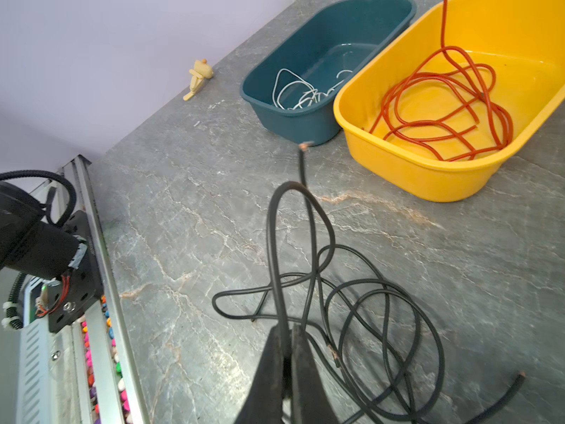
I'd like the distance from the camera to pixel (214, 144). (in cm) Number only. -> 40.7
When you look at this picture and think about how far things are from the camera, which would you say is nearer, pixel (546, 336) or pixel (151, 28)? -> pixel (546, 336)
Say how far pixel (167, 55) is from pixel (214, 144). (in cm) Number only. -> 32.6
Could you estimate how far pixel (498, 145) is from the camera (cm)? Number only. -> 22.7
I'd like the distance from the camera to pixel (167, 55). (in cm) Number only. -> 55.8
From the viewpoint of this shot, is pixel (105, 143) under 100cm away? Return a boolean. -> True
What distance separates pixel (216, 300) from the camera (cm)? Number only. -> 25.6
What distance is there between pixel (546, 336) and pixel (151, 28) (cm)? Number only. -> 74.9
